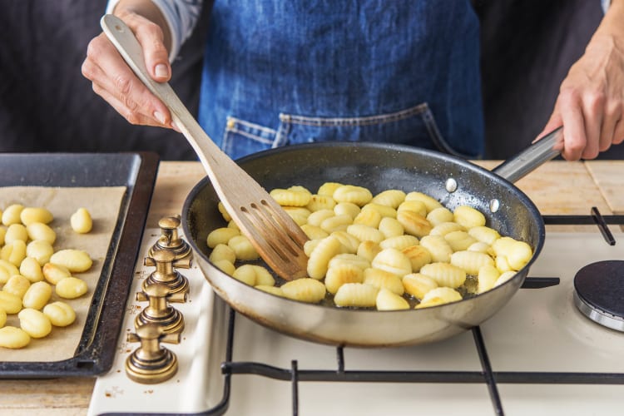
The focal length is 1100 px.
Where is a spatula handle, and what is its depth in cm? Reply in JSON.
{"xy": [161, 91], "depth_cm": 86.9}
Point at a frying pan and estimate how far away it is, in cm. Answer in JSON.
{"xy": [378, 176], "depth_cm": 94.4}
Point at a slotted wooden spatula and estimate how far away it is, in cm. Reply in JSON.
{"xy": [225, 171], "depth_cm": 84.4}
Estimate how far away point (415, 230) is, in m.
0.871
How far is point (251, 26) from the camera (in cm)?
110.1
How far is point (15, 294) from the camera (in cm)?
84.3
